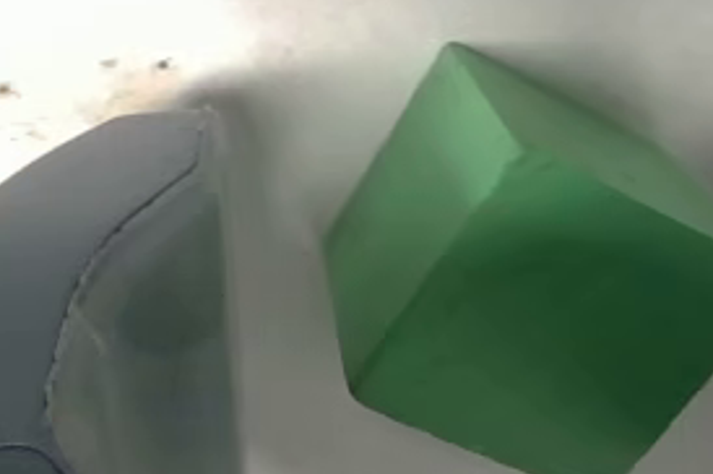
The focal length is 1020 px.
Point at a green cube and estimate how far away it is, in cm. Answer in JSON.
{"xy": [539, 279], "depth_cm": 11.9}
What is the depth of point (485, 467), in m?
0.183
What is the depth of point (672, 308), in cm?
12.1
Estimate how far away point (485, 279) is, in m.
0.119
